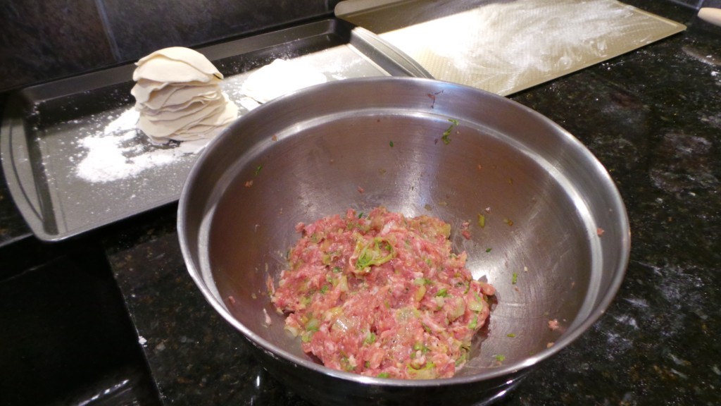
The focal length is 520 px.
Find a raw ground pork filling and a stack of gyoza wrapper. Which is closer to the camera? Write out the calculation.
Raw ground pork filling: at (383, 296), depth ~ 37.3 cm
Stack of gyoza wrapper: at (180, 96), depth ~ 50.0 cm
Depths: 37.3 < 50.0
Closer to the camera: raw ground pork filling
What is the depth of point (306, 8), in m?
0.706
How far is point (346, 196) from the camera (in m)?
0.454
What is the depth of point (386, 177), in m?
0.456
